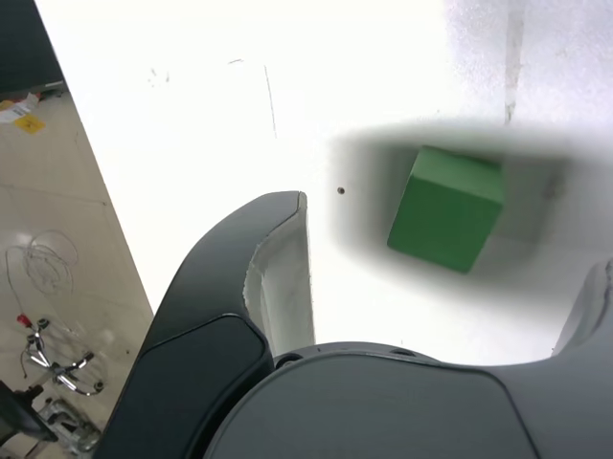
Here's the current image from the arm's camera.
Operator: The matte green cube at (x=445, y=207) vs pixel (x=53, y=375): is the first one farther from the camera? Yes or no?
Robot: No.
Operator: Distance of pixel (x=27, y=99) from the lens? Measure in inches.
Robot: 37.8 in.
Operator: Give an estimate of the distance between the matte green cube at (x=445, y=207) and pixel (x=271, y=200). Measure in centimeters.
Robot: 8.8 cm.
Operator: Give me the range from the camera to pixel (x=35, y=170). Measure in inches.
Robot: 62.5 in.
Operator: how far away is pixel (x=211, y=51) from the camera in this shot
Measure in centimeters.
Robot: 20.8 cm.
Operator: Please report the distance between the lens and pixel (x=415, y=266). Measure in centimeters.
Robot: 22.9 cm.
